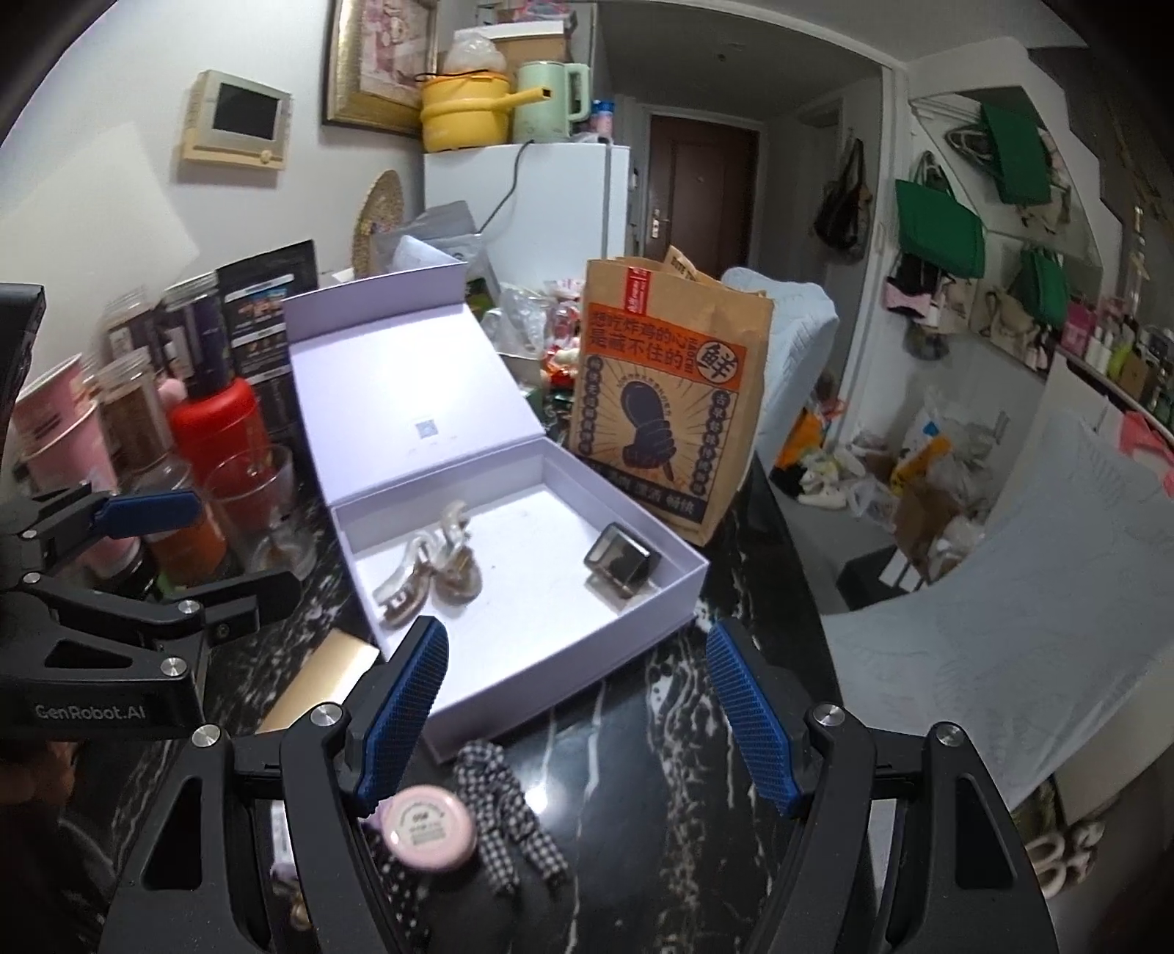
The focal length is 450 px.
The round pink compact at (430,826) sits 174 mm from the camera.
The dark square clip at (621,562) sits 338 mm from the camera.
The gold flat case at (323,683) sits 233 mm from the camera.
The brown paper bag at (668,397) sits 357 mm from the camera.
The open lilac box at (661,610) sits 298 mm from the camera.
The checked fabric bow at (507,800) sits 203 mm from the camera.
